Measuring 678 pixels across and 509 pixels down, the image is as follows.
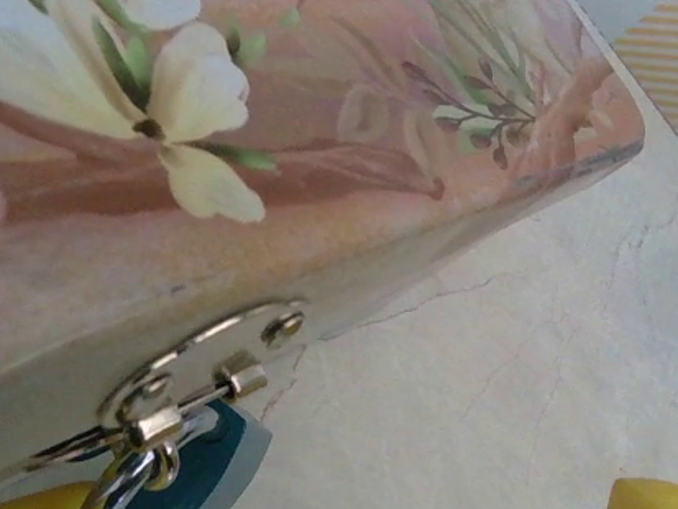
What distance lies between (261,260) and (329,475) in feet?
0.340

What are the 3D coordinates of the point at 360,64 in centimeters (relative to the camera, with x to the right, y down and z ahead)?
(0.3, -2.4, 8.4)

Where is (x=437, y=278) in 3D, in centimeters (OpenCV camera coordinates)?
(3.2, 0.8, 21.1)

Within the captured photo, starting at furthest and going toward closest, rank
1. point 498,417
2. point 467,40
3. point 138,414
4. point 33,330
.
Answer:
point 498,417 > point 467,40 > point 138,414 > point 33,330

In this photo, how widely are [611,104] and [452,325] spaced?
0.310 feet

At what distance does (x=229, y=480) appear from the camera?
10.5 centimetres

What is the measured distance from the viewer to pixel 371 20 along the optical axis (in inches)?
3.54

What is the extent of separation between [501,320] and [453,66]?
0.462 ft

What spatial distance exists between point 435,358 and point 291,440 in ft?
0.197

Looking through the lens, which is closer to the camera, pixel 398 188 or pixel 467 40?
pixel 398 188

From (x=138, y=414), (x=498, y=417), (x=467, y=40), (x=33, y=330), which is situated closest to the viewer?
(x=33, y=330)

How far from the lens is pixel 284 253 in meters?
0.062

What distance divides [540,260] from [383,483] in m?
0.134

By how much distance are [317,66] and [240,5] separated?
0.011 meters

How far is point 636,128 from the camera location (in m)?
0.130

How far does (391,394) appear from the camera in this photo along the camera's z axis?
175mm

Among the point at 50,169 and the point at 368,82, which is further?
the point at 368,82

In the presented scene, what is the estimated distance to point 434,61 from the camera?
9.5 centimetres

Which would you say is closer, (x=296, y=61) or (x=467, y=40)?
(x=296, y=61)

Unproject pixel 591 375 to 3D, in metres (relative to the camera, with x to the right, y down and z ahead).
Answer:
(0.097, 0.046, 0.242)

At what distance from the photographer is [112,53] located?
61 millimetres

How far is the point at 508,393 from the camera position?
0.673 feet

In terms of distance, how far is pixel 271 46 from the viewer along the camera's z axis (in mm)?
75
